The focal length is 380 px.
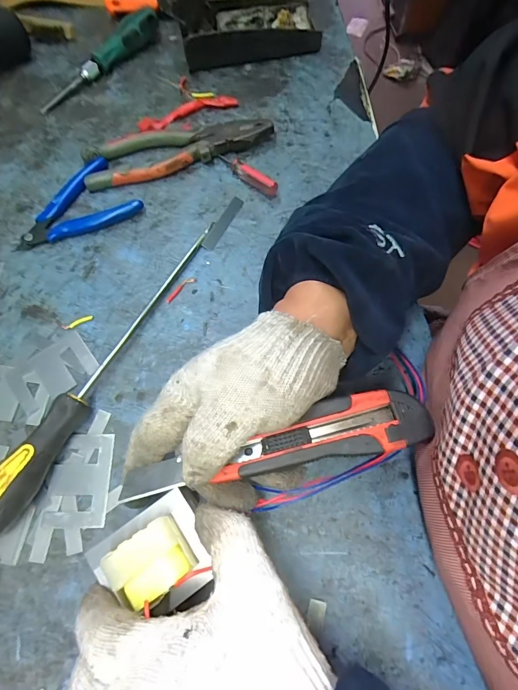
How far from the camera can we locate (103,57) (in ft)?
1.464

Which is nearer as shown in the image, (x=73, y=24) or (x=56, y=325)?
(x=56, y=325)

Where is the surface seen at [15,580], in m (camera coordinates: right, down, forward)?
(-0.167, 0.162, 0.262)

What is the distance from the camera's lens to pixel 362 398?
0.244 meters

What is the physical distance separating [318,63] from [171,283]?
1.104ft

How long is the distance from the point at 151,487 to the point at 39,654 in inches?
5.15

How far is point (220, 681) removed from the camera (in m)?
0.166

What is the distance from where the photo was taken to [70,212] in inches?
14.81

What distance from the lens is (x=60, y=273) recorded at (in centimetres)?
35.1

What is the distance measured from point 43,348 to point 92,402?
66 mm

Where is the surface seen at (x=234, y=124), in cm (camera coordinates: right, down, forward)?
(-2.6, -23.1, 40.0)

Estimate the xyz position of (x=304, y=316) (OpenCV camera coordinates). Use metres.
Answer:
(0.027, -0.017, 0.230)

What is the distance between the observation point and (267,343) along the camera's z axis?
21.7 centimetres

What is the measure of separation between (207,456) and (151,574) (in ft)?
0.228

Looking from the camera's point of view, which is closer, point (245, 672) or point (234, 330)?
point (245, 672)

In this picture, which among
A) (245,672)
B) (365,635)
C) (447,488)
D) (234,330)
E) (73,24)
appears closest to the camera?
(245,672)

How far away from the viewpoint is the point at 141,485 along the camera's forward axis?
0.799 ft

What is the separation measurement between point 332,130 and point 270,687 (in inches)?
18.18

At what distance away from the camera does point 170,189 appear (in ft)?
1.258

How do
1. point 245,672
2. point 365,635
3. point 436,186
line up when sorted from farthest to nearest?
point 436,186
point 365,635
point 245,672

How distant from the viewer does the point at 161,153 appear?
1.315 feet

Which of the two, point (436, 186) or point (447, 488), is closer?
point (447, 488)

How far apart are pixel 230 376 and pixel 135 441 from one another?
0.083 metres
